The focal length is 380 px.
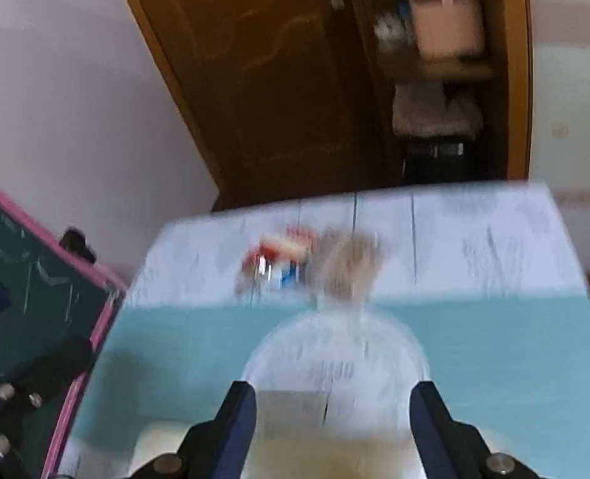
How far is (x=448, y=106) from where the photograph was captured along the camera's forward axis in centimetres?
109.6

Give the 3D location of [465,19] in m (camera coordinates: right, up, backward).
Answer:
(0.392, 0.554, -0.751)

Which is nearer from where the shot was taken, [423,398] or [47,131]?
[423,398]

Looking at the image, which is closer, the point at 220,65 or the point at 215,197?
the point at 220,65

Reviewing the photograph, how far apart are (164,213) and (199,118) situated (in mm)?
479

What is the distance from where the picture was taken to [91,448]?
38.9cm

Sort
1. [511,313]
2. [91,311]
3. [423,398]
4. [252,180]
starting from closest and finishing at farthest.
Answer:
1. [423,398]
2. [511,313]
3. [91,311]
4. [252,180]

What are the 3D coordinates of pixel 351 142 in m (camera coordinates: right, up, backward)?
(0.239, 0.427, -1.611)

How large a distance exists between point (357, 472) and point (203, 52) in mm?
1579

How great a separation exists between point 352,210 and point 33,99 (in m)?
1.044

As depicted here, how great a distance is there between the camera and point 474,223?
1.511 ft

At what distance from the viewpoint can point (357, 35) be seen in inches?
50.07

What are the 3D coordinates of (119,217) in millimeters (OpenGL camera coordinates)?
(-635, 94, -1281)

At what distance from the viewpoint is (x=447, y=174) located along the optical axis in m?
1.139

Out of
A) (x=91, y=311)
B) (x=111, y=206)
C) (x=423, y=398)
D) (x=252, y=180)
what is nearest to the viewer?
(x=423, y=398)

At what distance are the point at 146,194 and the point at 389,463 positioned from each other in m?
1.388

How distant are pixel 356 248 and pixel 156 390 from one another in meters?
0.301

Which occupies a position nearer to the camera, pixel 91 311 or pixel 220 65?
pixel 91 311

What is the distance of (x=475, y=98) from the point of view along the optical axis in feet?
3.551

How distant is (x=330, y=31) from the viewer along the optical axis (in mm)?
1282

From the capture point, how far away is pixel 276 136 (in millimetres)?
1664

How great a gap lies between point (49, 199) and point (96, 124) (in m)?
0.342

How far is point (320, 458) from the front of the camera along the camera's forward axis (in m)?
0.306
